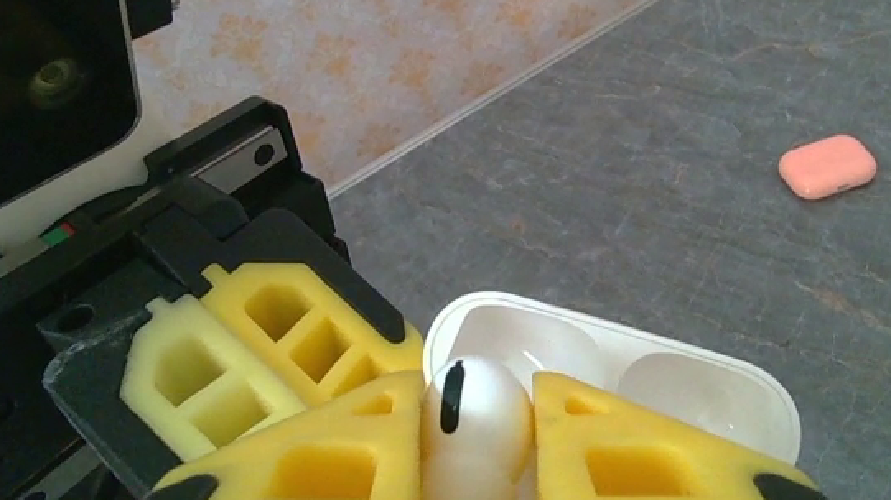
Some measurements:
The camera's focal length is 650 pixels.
The pink case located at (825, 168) within 40 inches of the fingers' ends? Yes or no?
yes
